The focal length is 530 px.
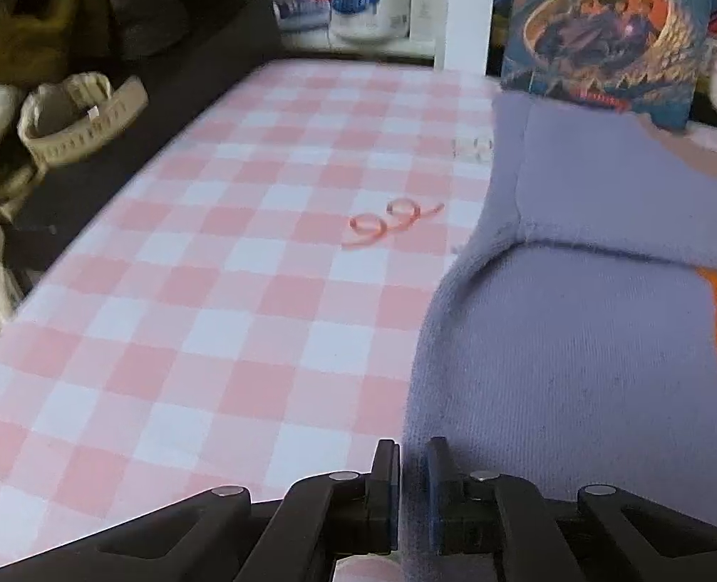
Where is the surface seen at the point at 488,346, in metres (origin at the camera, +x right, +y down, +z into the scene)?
(0.048, 0.021, 0.193)

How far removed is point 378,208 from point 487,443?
0.513 feet

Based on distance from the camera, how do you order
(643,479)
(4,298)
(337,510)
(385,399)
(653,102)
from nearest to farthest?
(337,510)
(643,479)
(385,399)
(4,298)
(653,102)

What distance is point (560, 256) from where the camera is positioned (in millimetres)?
235

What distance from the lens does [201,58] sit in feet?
1.229

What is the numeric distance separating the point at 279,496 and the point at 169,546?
0.306 ft

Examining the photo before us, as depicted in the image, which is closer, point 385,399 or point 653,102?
point 385,399

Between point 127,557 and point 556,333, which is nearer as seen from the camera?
point 127,557

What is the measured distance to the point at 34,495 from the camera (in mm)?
161

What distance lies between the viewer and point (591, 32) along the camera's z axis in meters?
0.368

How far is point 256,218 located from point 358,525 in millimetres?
212

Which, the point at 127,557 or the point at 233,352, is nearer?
the point at 127,557

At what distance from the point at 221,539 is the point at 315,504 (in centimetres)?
1.9

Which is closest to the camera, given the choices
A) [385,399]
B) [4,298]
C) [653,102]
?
[385,399]

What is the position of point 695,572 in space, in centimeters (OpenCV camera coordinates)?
(4.6, 3.9, 5.6)

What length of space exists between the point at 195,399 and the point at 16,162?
0.249 meters

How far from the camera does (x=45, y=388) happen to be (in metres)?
0.198

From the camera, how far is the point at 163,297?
236 mm

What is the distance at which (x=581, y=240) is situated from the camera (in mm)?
240

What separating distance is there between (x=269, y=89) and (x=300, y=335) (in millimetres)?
279

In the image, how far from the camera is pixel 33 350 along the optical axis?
213mm

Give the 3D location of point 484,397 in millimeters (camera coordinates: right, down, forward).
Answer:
(43, 36, 177)

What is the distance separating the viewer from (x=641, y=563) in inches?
2.39
